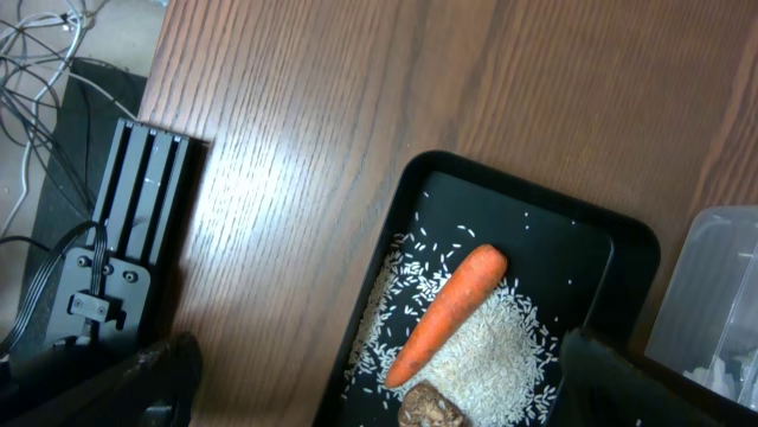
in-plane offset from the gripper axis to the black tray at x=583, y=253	Right: 158 millimetres; down: 86 millimetres
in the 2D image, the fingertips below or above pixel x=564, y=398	Above
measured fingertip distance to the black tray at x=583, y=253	257 millimetres
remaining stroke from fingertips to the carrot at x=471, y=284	156 millimetres
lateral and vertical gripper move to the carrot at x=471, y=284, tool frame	Right: 65 millimetres; down: 95 millimetres
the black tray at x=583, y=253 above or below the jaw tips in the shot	Above
